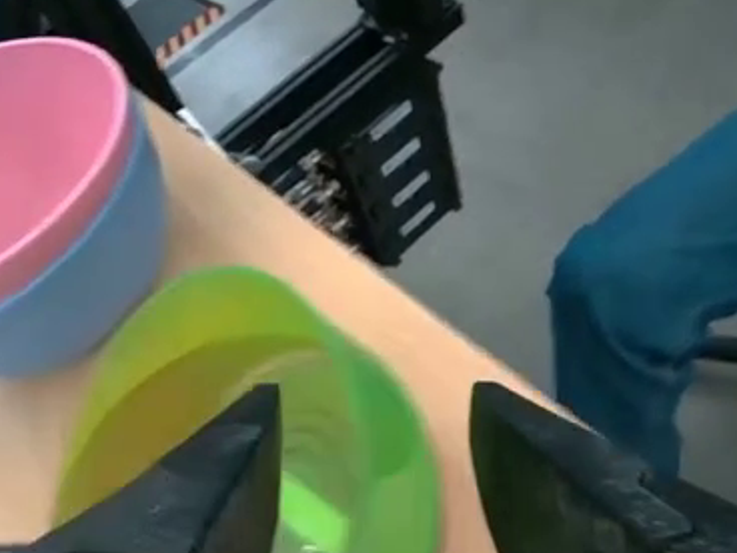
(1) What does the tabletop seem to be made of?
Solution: Pale wood or wood laminate
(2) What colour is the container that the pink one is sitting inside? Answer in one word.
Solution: Blue
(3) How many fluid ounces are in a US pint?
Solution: 16 fluid ounces
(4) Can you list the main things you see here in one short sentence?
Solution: There are pink, blue and green containers on a table, dark gripper fingers, black equipment, and a person's leg in blue trousers.
(5) What's the camera's distance to the blue bowl located at x=59, y=283?
Solution: 22.3 cm
